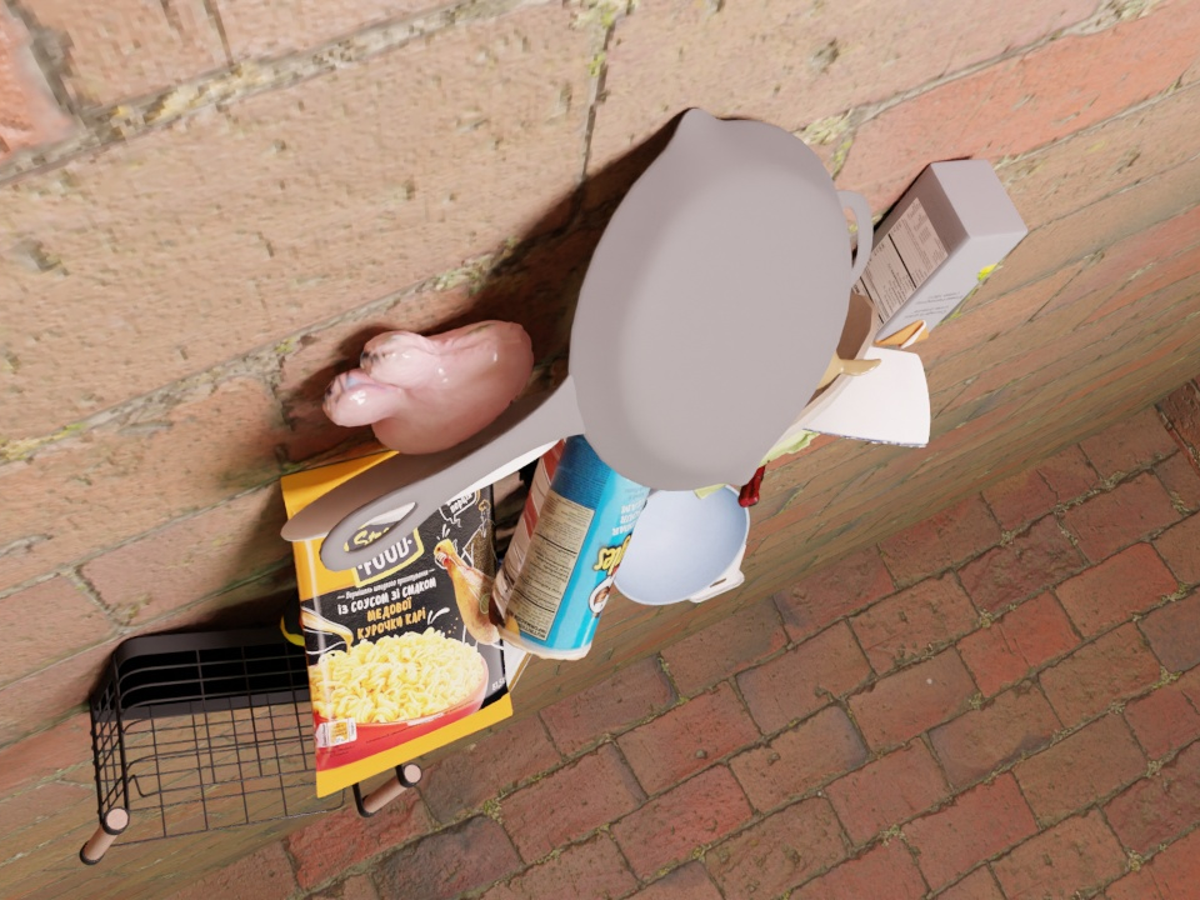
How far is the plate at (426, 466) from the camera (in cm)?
64.5
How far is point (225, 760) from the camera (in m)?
0.85
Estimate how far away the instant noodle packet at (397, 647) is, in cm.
77.3
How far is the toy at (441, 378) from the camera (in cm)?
61.0
